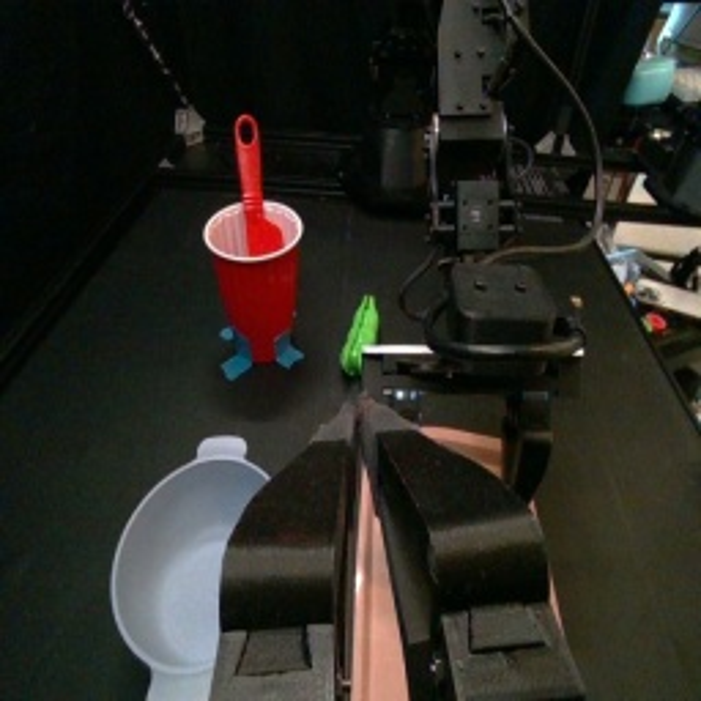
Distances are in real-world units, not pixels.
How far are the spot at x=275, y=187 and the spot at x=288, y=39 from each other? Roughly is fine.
Roughly 28 centimetres.
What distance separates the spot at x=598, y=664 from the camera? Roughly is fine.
32 centimetres or so.
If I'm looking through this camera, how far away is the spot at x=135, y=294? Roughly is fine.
The camera is 58 centimetres from the spot at x=135, y=294.
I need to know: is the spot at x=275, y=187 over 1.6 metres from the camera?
No
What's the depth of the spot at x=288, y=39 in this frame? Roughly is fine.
It's roughly 87 centimetres from the lens.
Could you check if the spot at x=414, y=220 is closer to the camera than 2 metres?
Yes
